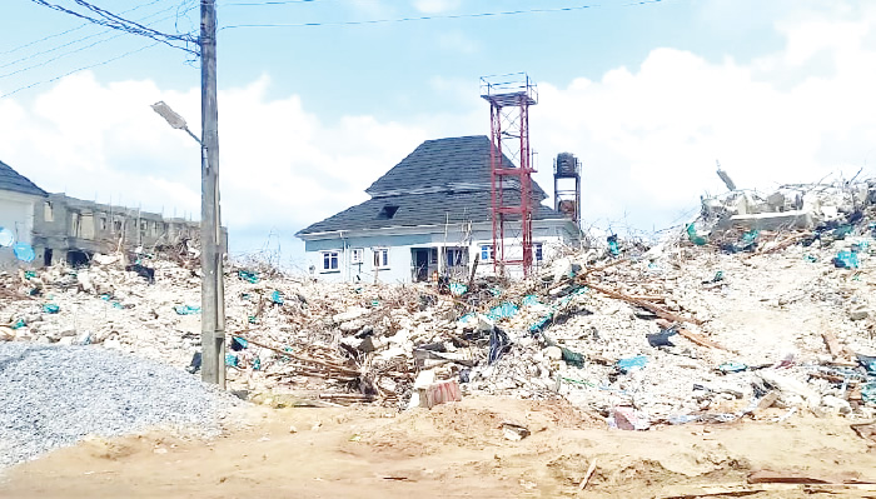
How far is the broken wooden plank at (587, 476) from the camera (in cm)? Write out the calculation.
Edge pixels: (595, 460), (579, 490)
Real size: about 28.1 cm
Size in pixels = sqrt((595 - 579)^2 + (490 - 460)^2) = 34 px
Focal length: about 820 px
Depth = focal length * real size / size in pixels = 820 * 28.1 / 34 = 677.7 cm
